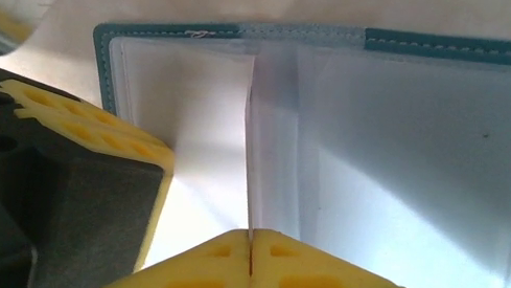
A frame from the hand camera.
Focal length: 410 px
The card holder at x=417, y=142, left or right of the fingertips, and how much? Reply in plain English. Something like 5.0cm to the right.
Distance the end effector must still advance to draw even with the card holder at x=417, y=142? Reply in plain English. 3.6cm from the fingertips.
